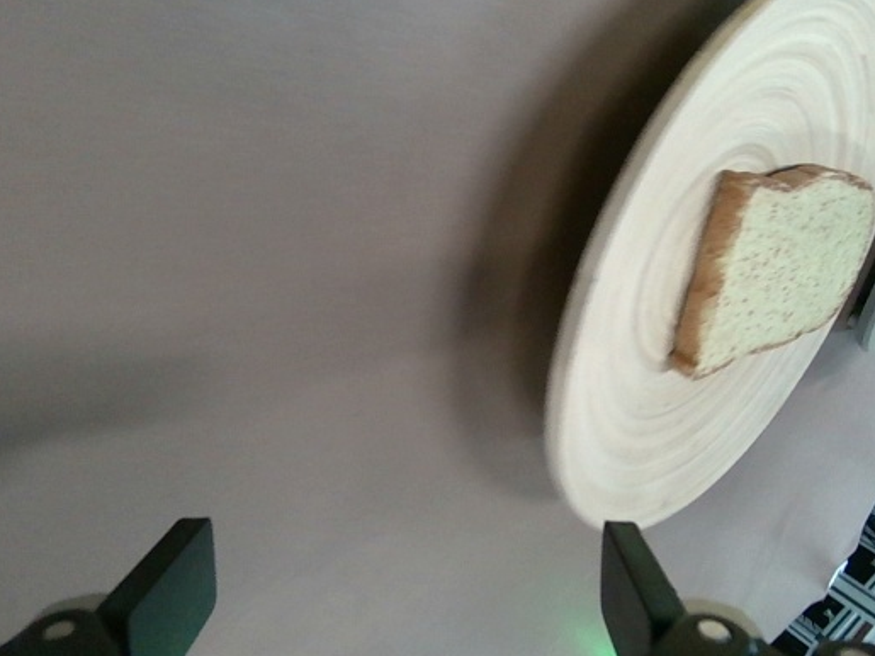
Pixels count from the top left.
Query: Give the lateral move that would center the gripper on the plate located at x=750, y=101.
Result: right by 6.0 inches
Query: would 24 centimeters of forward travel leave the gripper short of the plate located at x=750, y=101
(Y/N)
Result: N
